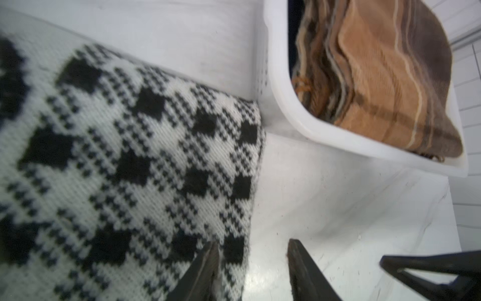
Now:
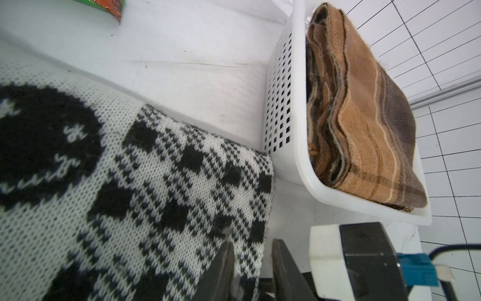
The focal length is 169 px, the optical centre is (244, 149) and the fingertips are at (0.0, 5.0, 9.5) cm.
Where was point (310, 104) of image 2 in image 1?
[303, 29]
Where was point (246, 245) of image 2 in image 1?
[228, 203]
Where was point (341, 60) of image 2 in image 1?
out of view
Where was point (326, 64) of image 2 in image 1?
out of view
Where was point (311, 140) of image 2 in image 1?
[303, 73]
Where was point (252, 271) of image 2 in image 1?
[239, 229]
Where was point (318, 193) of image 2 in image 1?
[307, 130]
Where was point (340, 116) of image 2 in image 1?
[341, 37]
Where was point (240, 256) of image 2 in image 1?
[223, 215]
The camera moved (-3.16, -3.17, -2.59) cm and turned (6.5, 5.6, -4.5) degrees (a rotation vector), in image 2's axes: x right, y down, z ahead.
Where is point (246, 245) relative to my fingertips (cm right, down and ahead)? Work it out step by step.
Match in image 1: (228, 203)
Lens distortion: small
Without the rotation = (228, 203) rotated by (-6.5, -5.6, 4.5) degrees = (205, 224)
Disparity in x = 205 - 246 = -41 px
Pixels from centre = 205 - 244 = -39 px
Depth = (focal length * move right - pixels from centre * move ahead) / disparity = (169 * (-3.16) - (-39) * (-2.59)) / (-41) = (-534.04 - 101.01) / (-41) = -635.05 / (-41) = 15.5 cm
Right of the camera: about 0.1 cm
Down from the camera: about 8.3 cm
Offset = (right, down, depth) - fingertips = (0.1, 8.3, 15.5) - (0.0, 5.0, 9.5) = (0.1, 3.3, 6.0) cm
Between the fingers? no
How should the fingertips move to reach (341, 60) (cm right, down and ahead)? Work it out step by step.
Match in image 1: out of view, so can't triangulate
Depth: about 19.5 cm
Right of the camera: about 11.2 cm
Down from the camera: about -9.7 cm
Offset = (right, down, depth) - fingertips = (11.2, -9.7, 19.5) - (0.0, 5.0, 9.5) = (11.2, -14.7, 10.0) cm
Between the fingers? no
